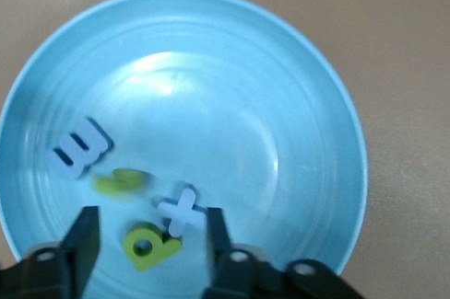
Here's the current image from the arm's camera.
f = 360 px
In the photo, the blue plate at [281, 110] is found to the right of the gripper.
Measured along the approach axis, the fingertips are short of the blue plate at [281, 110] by 0.038 meters.
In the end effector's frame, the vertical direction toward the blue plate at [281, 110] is up.
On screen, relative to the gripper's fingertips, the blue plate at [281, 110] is higher.
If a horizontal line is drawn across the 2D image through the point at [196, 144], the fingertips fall below it.
